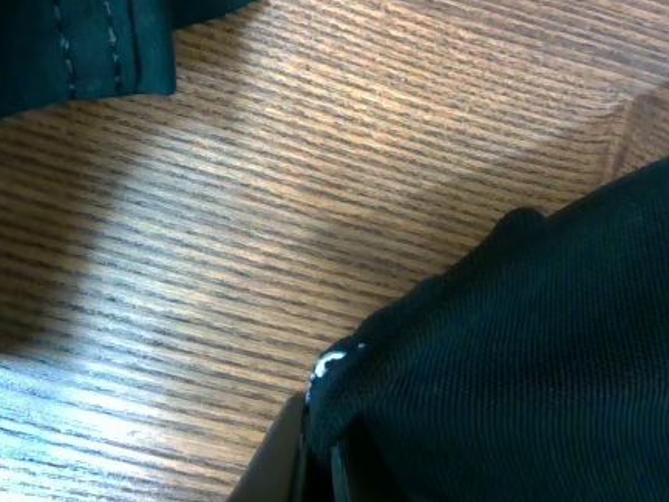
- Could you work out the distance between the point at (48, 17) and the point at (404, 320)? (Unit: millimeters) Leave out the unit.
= 76
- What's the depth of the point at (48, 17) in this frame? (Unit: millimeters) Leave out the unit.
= 63
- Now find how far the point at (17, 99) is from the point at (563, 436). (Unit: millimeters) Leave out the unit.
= 109
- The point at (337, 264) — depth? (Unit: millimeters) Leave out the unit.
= 99
